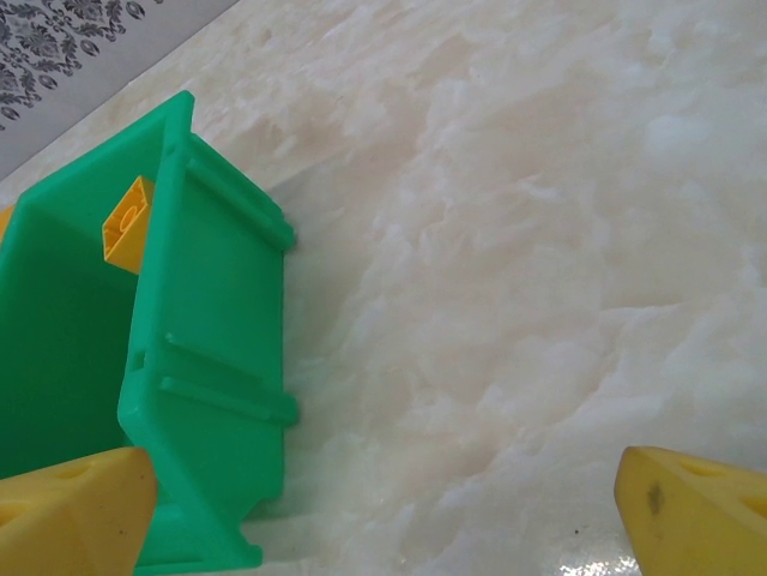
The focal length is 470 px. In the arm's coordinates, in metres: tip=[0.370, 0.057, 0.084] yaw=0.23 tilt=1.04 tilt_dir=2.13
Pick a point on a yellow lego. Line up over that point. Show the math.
Yellow lego: pixel (126, 216)
Where the gripper would land: (499, 500)
Offset right in the picture ~ -0.137 m
Offset up in the picture ~ 0.120 m
Picture right, in the arm's axes = (cos(yaw), sin(yaw)) = (cos(0.23), sin(0.23)) = (0.974, 0.228)
Picture up, in the arm's axes = (-sin(yaw), cos(yaw)) = (-0.228, 0.974)
Move = offset right * picture right + offset up * picture up = -0.137 * (0.974, 0.228) + 0.120 * (-0.228, 0.974) = (-0.161, 0.086) m
Goal = tip + move = (0.370, 0.057) + (-0.161, 0.086) = (0.209, 0.143) m
Length of the move = sqrt((-0.161)**2 + 0.086**2) = 0.183 m
Already lined up (within 0.02 m)? 0.183 >= 0.02, so no
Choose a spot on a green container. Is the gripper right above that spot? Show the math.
Green container: pixel (204, 360)
Where the gripper would land: (499, 500)
Offset right in the picture ~ -0.078 m
Offset up in the picture ~ 0.044 m
Picture right, in the arm's axes = (cos(yaw), sin(yaw)) = (cos(0.23), sin(0.23)) = (0.974, 0.228)
Picture up, in the arm's axes = (-sin(yaw), cos(yaw)) = (-0.228, 0.974)
Move = offset right * picture right + offset up * picture up = -0.078 * (0.974, 0.228) + 0.044 * (-0.228, 0.974) = (-0.086, 0.025) m
Goal = tip + move = (0.370, 0.057) + (-0.086, 0.025) = (0.284, 0.082) m
Length of the move = sqrt((-0.086)**2 + 0.025**2) = 0.090 m
Lined up (within 0.02 m)? 0.090 >= 0.02, so no
